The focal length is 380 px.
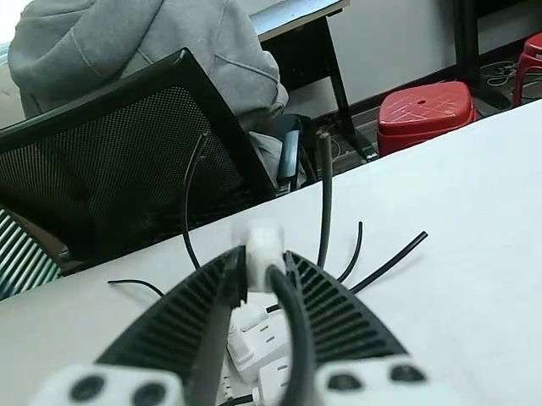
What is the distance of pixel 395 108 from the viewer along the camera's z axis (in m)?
1.09

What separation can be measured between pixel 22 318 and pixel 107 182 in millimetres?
217

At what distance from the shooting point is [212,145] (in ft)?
1.86

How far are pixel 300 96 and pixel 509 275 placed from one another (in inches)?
57.75

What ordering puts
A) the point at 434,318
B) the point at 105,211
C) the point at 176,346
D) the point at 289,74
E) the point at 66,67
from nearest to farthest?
the point at 176,346, the point at 434,318, the point at 66,67, the point at 105,211, the point at 289,74

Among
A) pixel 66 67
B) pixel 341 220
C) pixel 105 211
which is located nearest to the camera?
pixel 341 220

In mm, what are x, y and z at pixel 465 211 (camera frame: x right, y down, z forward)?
(175, 11, 340)

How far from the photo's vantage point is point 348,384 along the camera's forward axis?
0.07 metres

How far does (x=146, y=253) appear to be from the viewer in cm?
47.4

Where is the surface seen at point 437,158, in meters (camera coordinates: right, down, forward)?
(0.181, -0.042, 0.410)

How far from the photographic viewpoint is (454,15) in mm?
1452

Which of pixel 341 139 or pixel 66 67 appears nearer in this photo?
pixel 66 67

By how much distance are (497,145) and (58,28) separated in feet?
1.94

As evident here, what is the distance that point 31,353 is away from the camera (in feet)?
1.34

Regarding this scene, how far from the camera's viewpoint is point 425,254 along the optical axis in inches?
12.57

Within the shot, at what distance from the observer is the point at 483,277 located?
11.17 inches

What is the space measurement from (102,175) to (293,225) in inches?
12.89

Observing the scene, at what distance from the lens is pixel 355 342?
0.286ft

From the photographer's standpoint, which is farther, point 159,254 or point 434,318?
point 159,254

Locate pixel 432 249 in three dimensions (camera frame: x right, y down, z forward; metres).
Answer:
(0.137, 0.043, 0.320)

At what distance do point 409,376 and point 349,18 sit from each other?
1640 millimetres

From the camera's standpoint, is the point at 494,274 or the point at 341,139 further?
the point at 341,139

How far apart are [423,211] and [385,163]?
0.10 m
